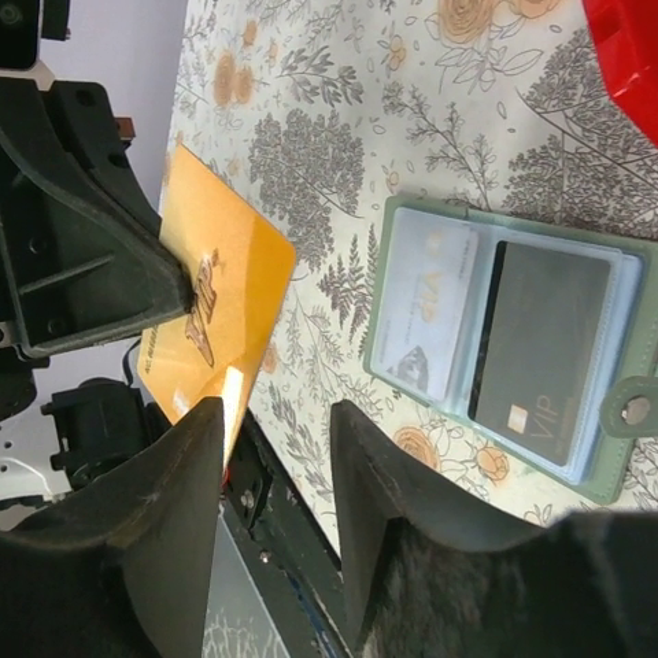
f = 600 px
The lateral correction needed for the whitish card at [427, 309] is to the right.
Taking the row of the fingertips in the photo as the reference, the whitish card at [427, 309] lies above it.
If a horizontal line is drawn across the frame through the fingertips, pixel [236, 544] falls below it.
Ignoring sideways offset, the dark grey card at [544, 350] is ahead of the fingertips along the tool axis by 7.1 centimeters.
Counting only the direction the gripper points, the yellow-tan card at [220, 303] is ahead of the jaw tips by 2.4 centimeters.
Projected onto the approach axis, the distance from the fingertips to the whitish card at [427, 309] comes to 12.3 centimeters.
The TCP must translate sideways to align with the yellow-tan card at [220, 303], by 1.5 centimeters left.
